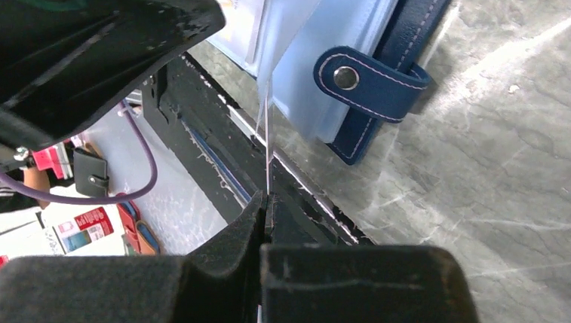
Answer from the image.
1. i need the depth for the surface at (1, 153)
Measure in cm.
11.1
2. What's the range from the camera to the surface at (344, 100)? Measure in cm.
13.2
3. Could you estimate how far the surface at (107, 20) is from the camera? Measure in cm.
10.7
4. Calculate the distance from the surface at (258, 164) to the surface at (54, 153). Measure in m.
1.268
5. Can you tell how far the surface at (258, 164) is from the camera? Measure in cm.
24.8
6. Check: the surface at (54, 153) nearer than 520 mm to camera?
nope
